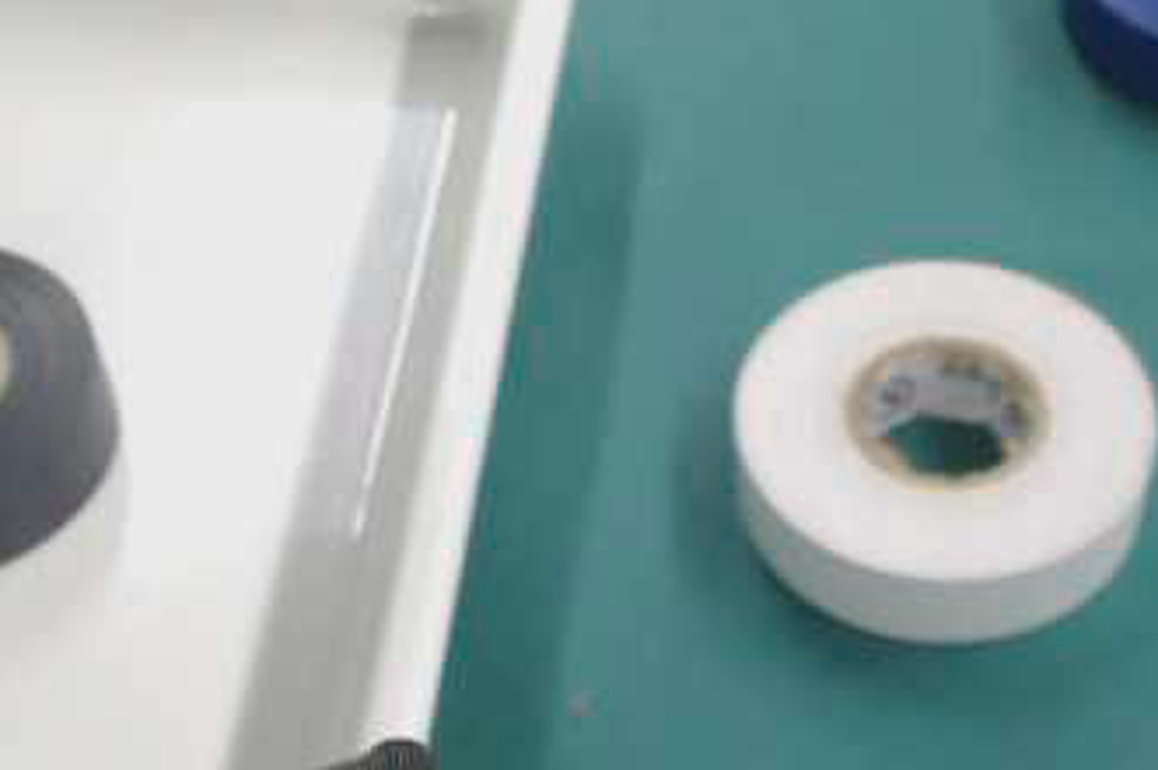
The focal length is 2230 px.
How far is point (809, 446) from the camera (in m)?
0.396
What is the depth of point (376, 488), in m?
0.408
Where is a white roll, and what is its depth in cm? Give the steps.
Location: (984, 540)
Endpoints: (739, 453), (1156, 453)
Size in the image = 1156 - 739 = 417 px
Real size ≈ 7.4 cm
Distance from the camera = focal length * real size / size in the image = 2230 * 7.4 / 417 = 39.6 cm
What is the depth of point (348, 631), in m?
0.390
